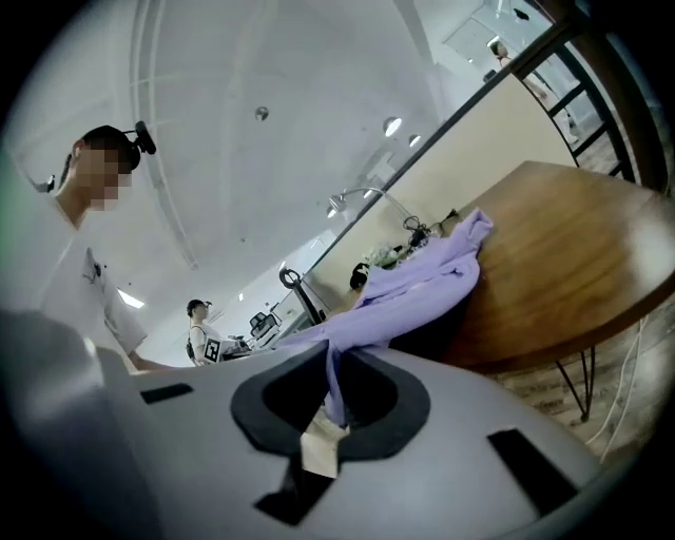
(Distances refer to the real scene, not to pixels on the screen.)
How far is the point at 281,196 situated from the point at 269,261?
2225 millimetres

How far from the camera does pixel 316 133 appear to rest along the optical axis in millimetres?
2976

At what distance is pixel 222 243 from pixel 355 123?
4665mm

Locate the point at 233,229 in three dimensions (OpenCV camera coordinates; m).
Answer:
(-2.716, -0.916, 3.714)

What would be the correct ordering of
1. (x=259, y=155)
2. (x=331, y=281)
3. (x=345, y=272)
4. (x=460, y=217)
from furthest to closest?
(x=259, y=155) → (x=331, y=281) → (x=345, y=272) → (x=460, y=217)

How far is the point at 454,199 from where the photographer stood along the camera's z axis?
50.6cm

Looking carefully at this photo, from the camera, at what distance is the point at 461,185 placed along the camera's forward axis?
0.463m

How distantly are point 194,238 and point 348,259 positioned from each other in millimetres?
3982

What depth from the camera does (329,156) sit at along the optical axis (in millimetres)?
3839

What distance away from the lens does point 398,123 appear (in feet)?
9.017

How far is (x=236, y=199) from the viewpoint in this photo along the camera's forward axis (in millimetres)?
3144

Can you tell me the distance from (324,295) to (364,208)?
0.895 meters

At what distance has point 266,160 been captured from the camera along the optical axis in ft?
9.370

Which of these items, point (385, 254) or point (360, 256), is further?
point (360, 256)

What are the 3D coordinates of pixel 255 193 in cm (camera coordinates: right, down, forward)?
(-193.8, -169.1, 338.4)

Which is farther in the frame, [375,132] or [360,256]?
[375,132]

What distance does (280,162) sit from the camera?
10.260 feet

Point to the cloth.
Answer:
[421, 284]
